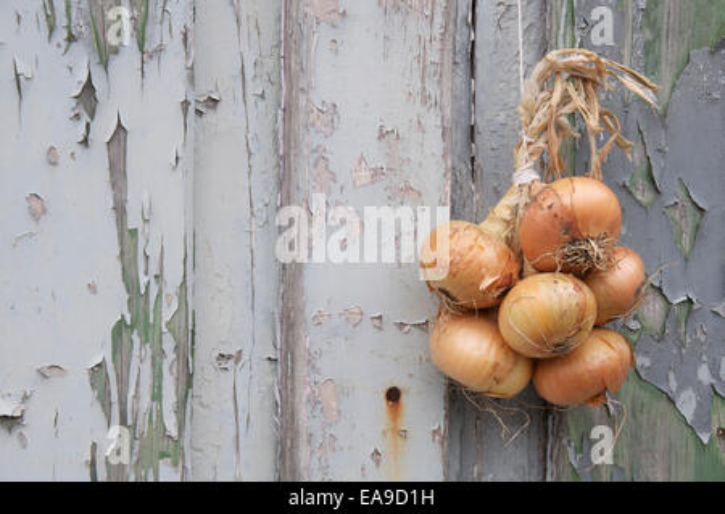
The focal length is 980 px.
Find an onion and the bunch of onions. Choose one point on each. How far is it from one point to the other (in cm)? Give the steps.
Onion: at (585, 371), depth ≈ 74.6 cm
Bunch of onions: at (543, 255), depth ≈ 73.5 cm
Gap across the image ≈ 9.4 cm
Depth gap = 74.6 − 73.5 = 1.1 cm
Total distance = √(gap across the image² + depth gap²) = √(9.4² + 1.1²) = 9.5 cm
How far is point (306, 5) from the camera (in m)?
0.824
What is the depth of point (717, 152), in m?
0.846
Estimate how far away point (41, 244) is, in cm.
80.3
